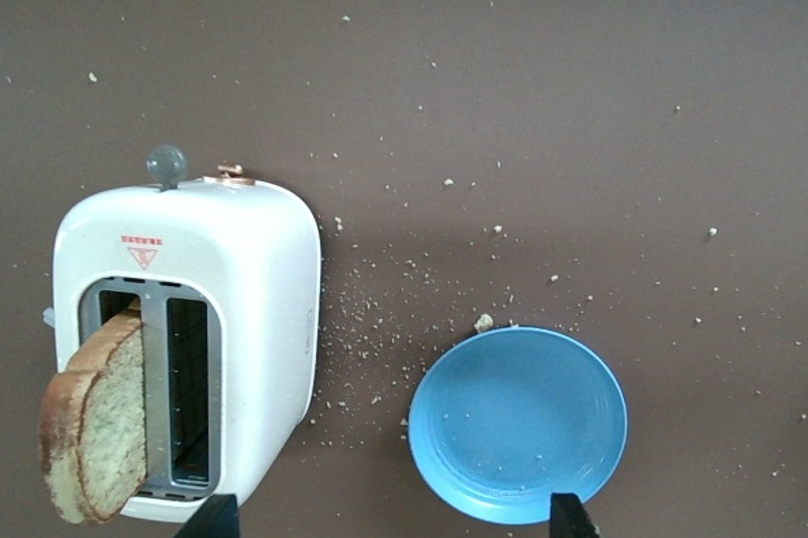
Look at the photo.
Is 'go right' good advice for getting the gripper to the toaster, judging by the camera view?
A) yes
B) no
B)
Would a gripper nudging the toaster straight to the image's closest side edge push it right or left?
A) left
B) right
A)
